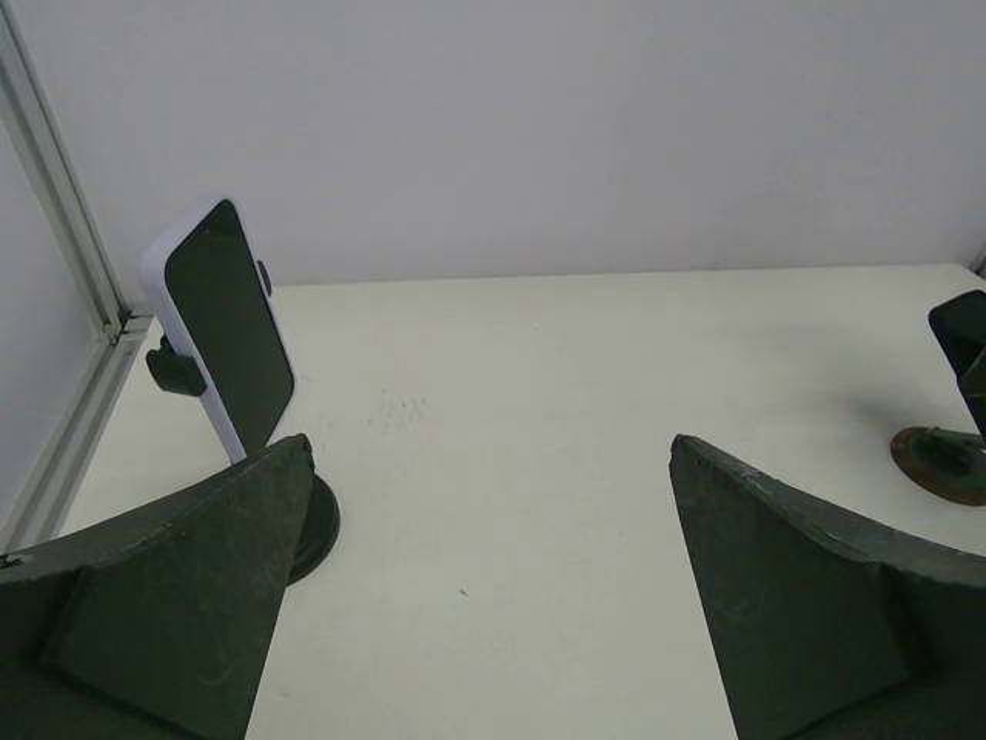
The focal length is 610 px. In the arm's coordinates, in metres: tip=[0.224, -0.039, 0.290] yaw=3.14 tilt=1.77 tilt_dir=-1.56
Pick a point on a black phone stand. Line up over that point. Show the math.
Black phone stand: at (176, 373)
Where the gripper would land: below the image
Offset right in the image ≈ -0.154 m
Offset up in the image ≈ 0.130 m
Image right, in the arm's axes = (cos(yaw), sin(yaw)) = (cos(3.14), sin(3.14)) = (-1.000, 0.002)
Image up, in the arm's axes = (-sin(yaw), cos(yaw)) = (-0.002, -1.000)
Move = offset right × image right + offset up × image up = -0.154 × (-1.000, 0.002) + 0.130 × (-0.002, -1.000) = (0.154, -0.130) m
New position = tip + move = (0.224, -0.039) + (0.154, -0.130) = (0.378, -0.169) m
Length of the move = √(0.154² + (-0.130)²) = 0.202 m
Lined up to begin with (within 0.02 m)? 0.202 ≥ 0.02, so no
